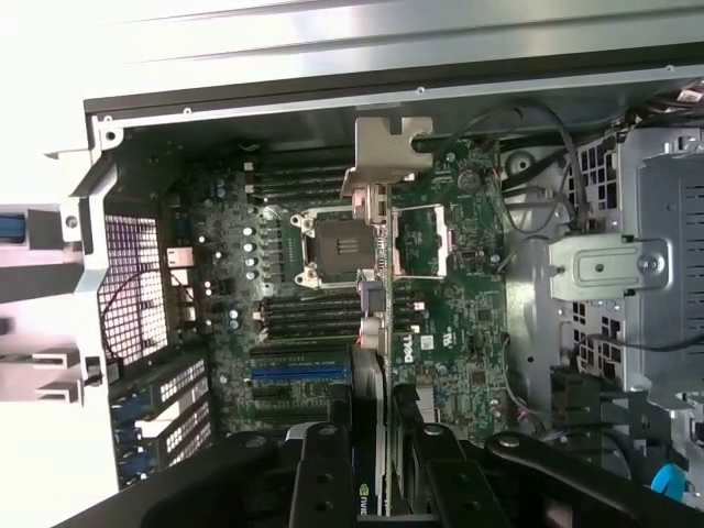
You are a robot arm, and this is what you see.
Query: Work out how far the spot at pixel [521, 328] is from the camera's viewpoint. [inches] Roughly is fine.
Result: 16 inches
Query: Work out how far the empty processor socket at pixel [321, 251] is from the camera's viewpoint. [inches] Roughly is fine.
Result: 16 inches
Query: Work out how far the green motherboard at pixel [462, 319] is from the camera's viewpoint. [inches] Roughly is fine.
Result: 16 inches
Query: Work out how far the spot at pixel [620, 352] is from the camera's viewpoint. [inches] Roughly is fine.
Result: 13 inches
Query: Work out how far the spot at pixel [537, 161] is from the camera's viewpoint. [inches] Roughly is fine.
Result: 16 inches
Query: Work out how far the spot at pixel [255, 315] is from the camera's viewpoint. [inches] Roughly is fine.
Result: 16 inches
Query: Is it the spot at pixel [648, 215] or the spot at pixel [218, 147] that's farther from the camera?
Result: The spot at pixel [218, 147]
